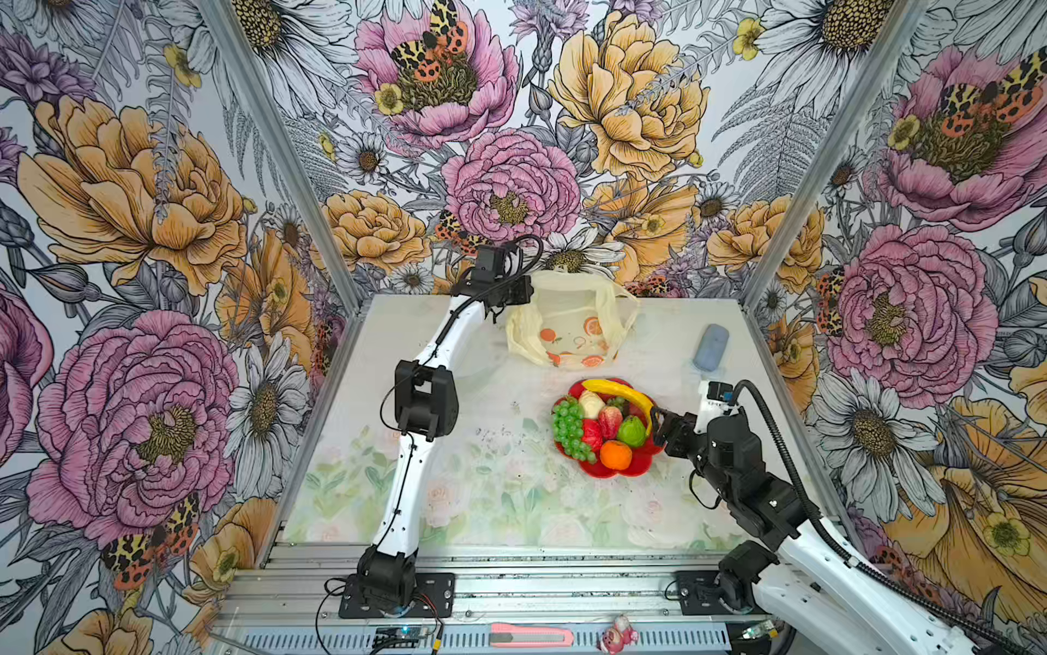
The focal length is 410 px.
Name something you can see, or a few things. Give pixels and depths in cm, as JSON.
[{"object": "red fake cabbage", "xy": [592, 435], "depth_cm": 89.4}, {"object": "orange fake tangerine", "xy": [614, 454], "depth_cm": 87.1}, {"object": "green fake grapes", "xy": [567, 416], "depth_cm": 88.9}, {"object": "grey fabric glasses case", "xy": [709, 352], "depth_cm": 111.1}, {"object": "pink utility knife", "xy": [504, 634], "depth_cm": 71.0}, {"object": "small pink figurine", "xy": [620, 635], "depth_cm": 69.2}]
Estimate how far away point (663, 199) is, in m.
1.03
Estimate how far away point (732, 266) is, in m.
1.19
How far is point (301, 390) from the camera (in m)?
1.00
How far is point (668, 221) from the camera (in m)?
1.07
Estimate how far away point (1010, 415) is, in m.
0.59
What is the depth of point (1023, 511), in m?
0.58
